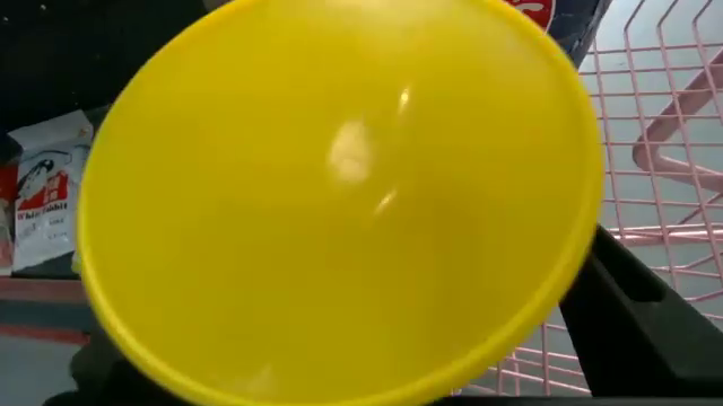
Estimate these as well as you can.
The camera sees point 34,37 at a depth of 0.504 m.
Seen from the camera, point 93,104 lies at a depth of 0.621 m.
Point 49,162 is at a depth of 0.530 m.
